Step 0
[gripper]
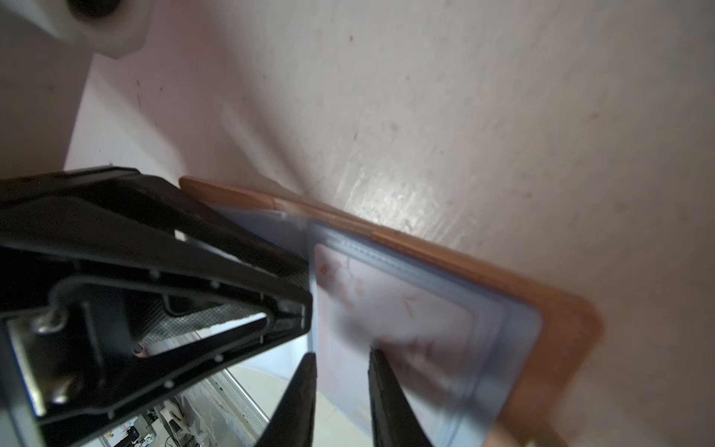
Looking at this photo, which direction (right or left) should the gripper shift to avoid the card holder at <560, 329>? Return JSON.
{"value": "left"}

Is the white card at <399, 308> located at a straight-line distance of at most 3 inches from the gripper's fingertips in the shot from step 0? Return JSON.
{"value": true}

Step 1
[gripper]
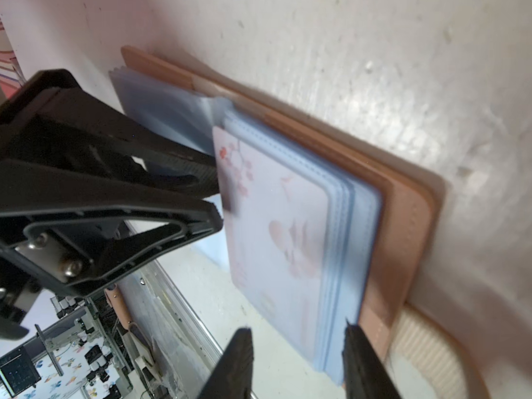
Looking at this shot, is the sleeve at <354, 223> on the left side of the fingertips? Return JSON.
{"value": false}

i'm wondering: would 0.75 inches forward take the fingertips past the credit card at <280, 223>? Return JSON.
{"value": false}

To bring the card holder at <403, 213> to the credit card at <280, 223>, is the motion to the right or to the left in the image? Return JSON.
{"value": "left"}

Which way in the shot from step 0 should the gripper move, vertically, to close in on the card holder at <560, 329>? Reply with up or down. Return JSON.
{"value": "up"}

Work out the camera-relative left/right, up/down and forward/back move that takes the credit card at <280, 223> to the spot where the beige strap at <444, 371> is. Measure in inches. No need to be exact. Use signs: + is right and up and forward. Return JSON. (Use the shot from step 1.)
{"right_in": 2, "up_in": -2, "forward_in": -1}

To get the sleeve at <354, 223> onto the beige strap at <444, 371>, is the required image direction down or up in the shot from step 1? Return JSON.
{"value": "down"}

